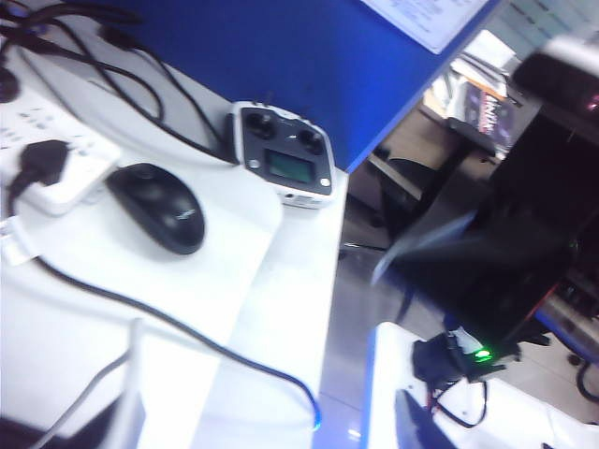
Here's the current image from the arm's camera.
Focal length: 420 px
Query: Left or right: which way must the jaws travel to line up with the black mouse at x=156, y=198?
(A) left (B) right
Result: A
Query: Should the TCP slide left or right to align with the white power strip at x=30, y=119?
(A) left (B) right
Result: A
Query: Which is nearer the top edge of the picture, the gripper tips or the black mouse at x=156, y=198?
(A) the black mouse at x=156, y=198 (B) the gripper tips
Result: A
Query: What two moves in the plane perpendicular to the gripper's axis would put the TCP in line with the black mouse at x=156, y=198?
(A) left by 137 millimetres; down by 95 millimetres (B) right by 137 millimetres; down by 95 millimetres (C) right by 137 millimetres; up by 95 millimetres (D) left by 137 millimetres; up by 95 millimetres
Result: A
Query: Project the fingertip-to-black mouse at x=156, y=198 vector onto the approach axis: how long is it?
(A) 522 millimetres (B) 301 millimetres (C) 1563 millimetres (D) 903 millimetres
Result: B
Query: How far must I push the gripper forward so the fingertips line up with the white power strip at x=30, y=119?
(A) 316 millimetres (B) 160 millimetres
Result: A
